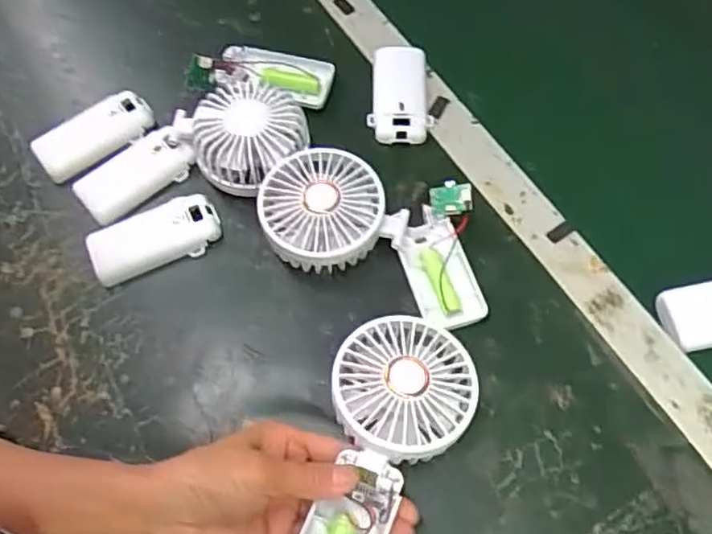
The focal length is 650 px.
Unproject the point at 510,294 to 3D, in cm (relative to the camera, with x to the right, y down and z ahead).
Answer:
(11.0, 2.0, 45.9)

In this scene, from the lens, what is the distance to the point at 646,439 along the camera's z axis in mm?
418

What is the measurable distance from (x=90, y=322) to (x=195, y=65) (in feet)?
0.71

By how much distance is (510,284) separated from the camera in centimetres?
46.2

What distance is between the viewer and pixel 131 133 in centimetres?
52.7

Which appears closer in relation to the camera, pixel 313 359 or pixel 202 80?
pixel 313 359

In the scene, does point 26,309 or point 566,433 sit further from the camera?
point 26,309

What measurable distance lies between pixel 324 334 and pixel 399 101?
0.685 feet

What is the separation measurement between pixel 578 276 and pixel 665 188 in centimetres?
50.7

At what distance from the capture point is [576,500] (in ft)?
1.32

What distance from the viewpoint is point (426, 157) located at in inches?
20.41

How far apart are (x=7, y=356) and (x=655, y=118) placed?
34.12 inches

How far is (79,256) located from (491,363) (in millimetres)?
311

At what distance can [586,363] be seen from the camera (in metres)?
0.44

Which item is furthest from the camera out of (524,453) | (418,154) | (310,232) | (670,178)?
(670,178)

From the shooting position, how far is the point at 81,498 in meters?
0.34

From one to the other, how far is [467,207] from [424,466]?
0.19 metres

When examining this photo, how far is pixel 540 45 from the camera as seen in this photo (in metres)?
1.06

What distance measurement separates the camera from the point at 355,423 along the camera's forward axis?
0.37m

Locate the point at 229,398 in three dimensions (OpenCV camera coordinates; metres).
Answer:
(-0.086, 0.089, 0.439)

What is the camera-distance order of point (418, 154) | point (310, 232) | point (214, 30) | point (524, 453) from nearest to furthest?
point (524, 453)
point (310, 232)
point (418, 154)
point (214, 30)

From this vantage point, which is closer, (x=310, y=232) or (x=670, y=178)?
(x=310, y=232)

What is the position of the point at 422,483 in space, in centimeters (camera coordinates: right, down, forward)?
(4.1, 13.4, 39.9)
